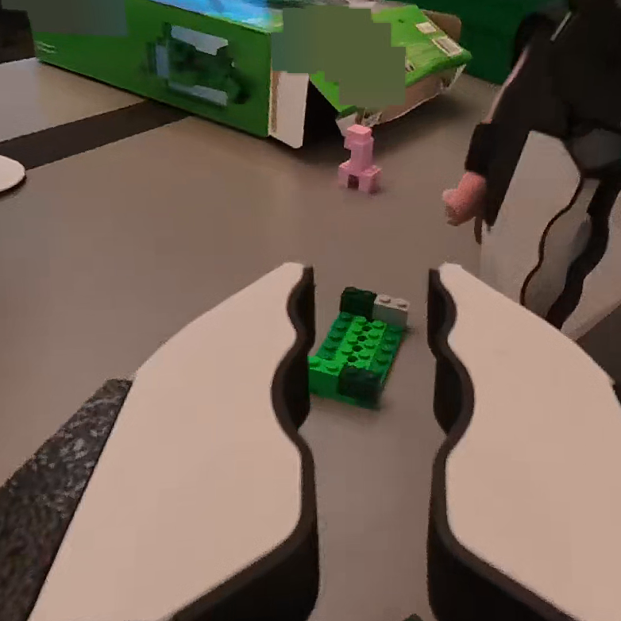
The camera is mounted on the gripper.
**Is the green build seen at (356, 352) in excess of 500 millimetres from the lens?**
No.

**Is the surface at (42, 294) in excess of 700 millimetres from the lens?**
No.

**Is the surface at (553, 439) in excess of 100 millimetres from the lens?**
No.

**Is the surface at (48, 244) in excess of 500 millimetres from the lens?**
No.

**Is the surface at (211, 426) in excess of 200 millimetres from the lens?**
No.

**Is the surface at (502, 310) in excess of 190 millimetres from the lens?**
No.

